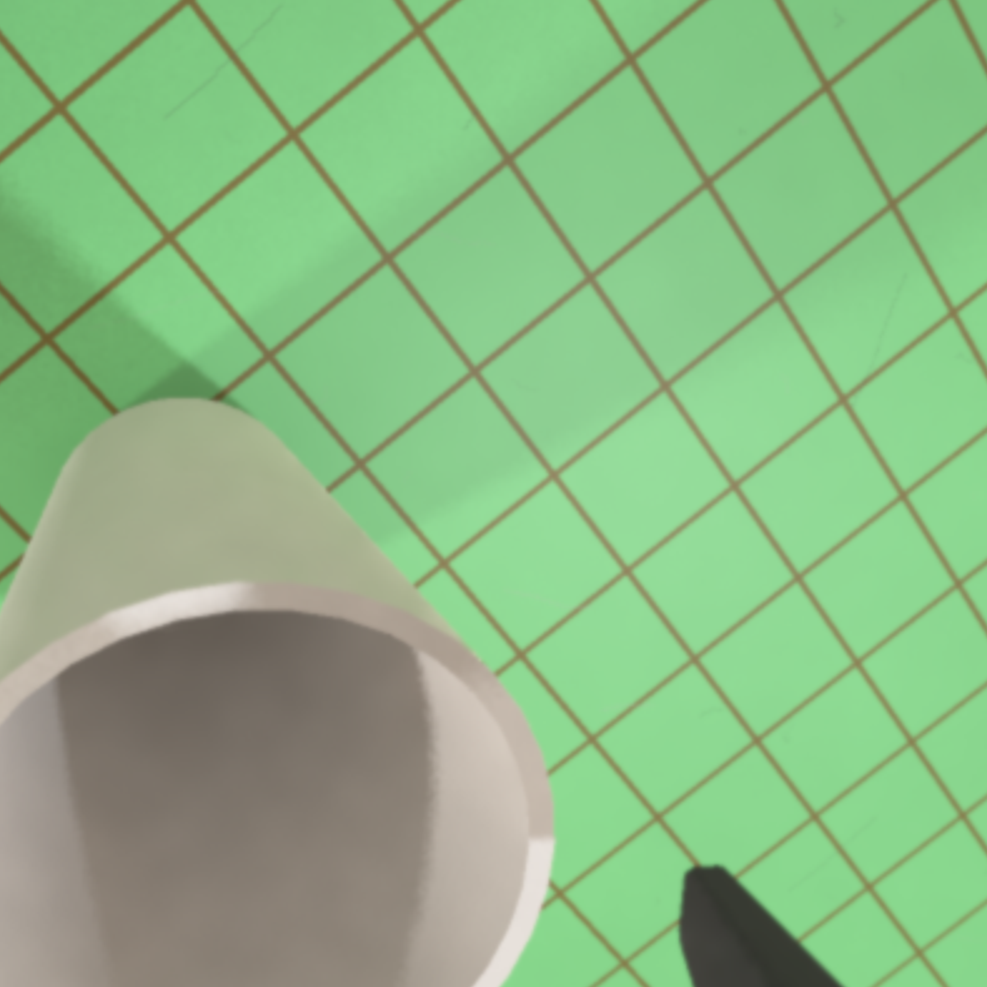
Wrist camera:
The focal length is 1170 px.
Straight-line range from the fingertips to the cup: 7.4 cm.
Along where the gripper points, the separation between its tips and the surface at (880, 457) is 13.6 cm.
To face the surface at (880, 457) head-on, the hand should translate 12.2 cm right and 0.1 cm up.
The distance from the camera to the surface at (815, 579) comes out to 25.7 cm.
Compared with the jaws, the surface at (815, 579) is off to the right.
